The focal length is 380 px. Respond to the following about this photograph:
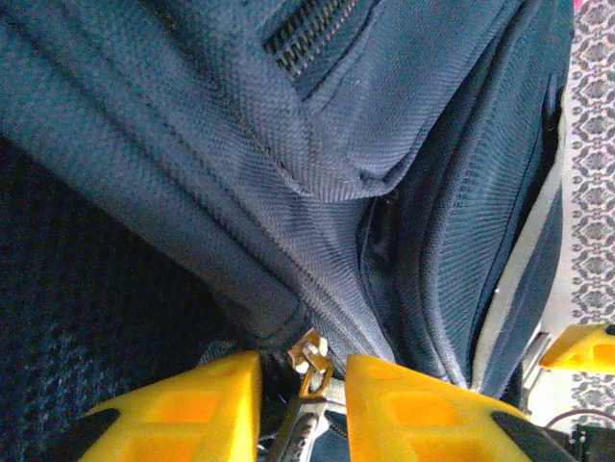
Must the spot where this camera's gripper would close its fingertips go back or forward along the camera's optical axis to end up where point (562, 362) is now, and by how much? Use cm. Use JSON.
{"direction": "forward", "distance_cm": 11.7}

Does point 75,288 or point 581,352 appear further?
point 581,352

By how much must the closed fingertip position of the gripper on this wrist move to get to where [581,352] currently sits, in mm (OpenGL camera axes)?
(156, -32, -115)

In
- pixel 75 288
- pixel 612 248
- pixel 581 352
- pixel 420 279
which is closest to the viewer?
pixel 75 288

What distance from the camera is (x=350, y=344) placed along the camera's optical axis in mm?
98

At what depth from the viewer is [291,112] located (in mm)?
61

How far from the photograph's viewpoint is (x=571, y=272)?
0.671 m

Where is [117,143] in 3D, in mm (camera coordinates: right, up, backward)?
(-26, 13, -53)

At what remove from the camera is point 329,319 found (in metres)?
0.090

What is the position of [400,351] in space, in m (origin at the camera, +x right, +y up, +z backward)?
(0.033, -0.040, -0.127)

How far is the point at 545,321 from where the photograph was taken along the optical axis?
0.704m

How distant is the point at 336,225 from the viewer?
0.094m

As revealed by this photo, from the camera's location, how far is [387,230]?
115 millimetres

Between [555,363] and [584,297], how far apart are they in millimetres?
574

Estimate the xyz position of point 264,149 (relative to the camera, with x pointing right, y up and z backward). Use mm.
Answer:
(-6, 15, -66)

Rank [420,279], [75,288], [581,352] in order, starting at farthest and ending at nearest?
[581,352]
[420,279]
[75,288]

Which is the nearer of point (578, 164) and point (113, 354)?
point (113, 354)

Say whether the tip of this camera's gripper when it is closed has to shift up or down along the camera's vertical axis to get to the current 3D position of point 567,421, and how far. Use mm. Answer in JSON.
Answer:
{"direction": "down", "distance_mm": 310}

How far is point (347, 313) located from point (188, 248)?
4.4 centimetres

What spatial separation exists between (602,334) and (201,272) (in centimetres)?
23.4

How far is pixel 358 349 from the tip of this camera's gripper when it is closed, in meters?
0.017

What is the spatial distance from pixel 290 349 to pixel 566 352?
0.202 meters

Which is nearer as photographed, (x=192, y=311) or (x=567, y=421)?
(x=192, y=311)

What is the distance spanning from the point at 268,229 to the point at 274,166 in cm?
1.2

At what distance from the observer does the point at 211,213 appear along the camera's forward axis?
0.066m

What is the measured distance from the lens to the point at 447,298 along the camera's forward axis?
120 millimetres

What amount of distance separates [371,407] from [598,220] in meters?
0.760
